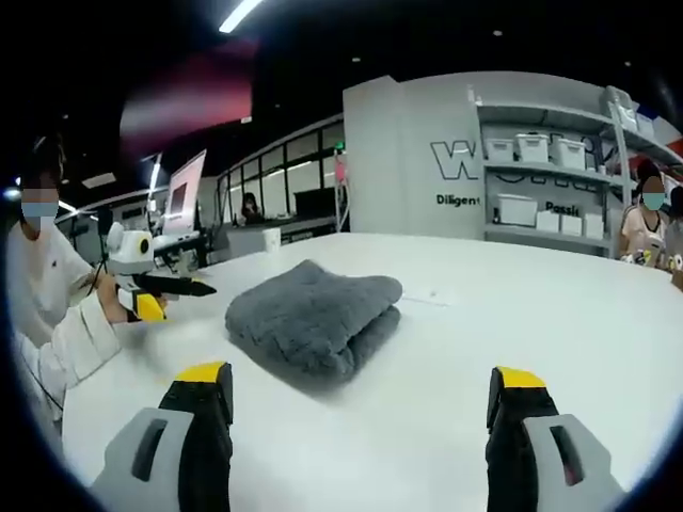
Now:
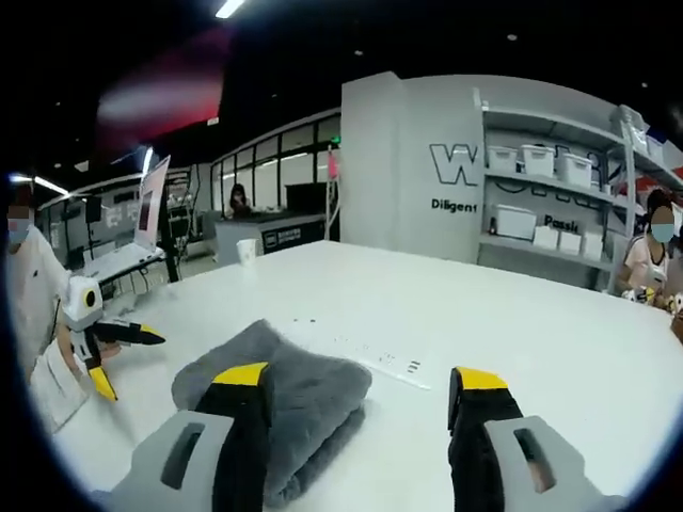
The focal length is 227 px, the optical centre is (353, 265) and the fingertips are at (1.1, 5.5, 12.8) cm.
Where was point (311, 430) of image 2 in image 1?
[362, 303]
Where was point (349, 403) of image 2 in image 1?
[388, 296]
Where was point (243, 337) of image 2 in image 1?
[294, 271]
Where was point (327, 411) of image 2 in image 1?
[372, 292]
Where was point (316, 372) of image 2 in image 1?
[357, 281]
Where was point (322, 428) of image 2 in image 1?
[371, 302]
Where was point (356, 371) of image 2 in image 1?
[389, 279]
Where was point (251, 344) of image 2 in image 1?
[300, 275]
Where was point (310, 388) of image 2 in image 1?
[353, 286]
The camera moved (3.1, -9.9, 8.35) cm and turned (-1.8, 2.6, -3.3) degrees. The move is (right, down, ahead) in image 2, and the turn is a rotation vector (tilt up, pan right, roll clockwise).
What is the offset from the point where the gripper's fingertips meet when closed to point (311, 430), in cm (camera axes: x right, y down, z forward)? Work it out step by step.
Same point in image 1: (362, 303)
Lens distortion: too large to triangulate
Estimated depth ~ 14.3 cm
Right of the camera ~ -3.4 cm
Down from the camera ~ 13.1 cm
Offset = (right, down, depth) - fingertips = (-3.4, 13.1, 14.3) - (1.1, 5.5, 12.8) = (-4.5, 7.6, 1.5) cm
Would closing now pinch that exact spot? no
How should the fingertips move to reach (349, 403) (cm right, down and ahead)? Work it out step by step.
Same point in image 1: (388, 296)
Lens distortion: too large to triangulate
Estimated depth ~ 18.1 cm
Right of the camera ~ -0.4 cm
Down from the camera ~ 12.7 cm
Offset = (right, down, depth) - fingertips = (-0.4, 12.7, 18.1) - (1.1, 5.5, 12.8) = (-1.5, 7.2, 5.3) cm
Would closing now pinch that exact spot? no
